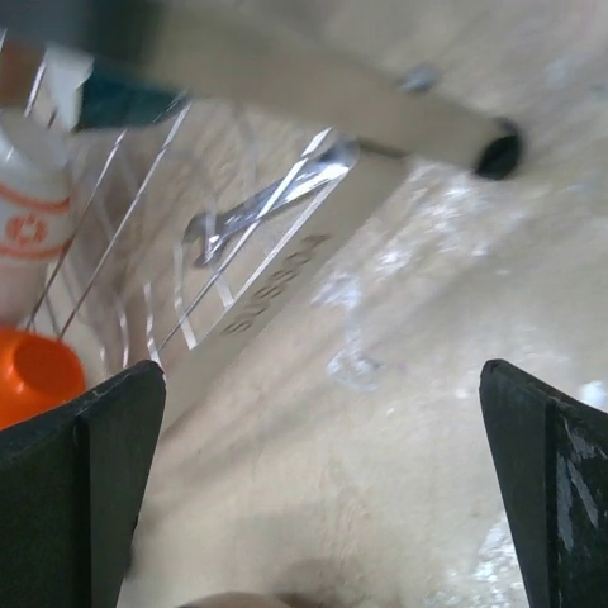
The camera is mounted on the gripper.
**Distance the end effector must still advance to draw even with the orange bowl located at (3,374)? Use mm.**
97

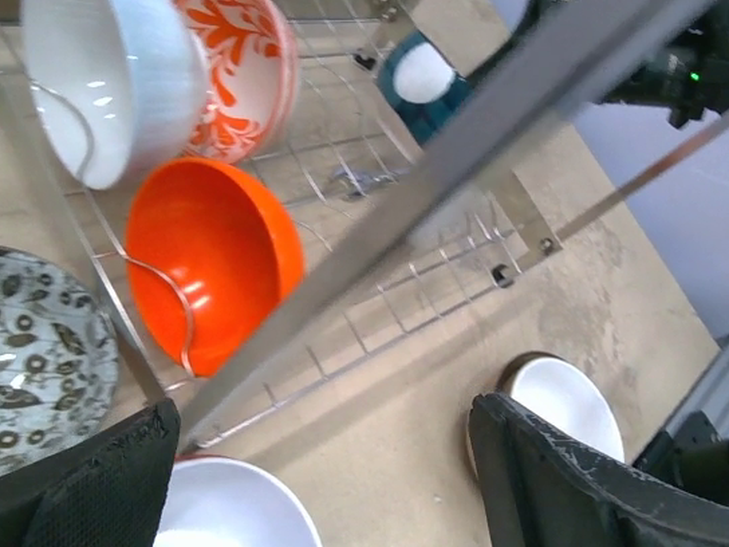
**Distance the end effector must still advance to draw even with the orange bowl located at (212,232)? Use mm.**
162

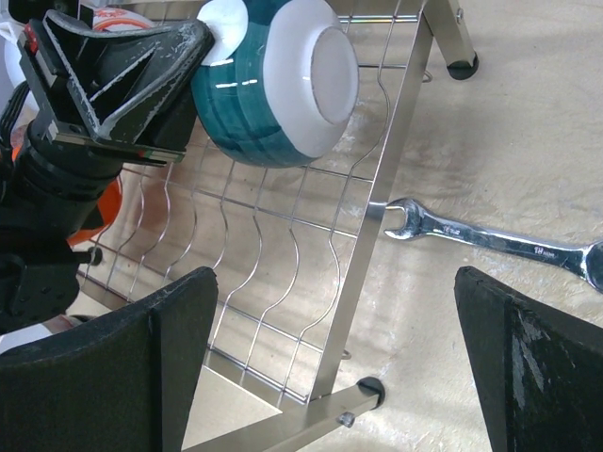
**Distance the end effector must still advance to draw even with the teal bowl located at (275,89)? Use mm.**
108

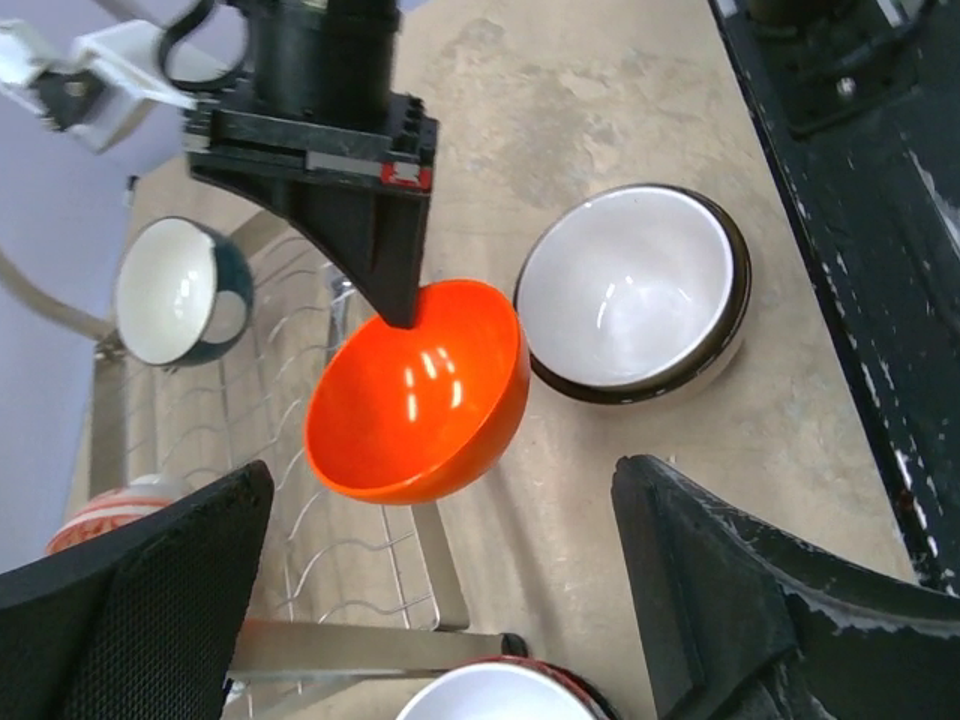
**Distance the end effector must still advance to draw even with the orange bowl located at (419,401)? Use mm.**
123

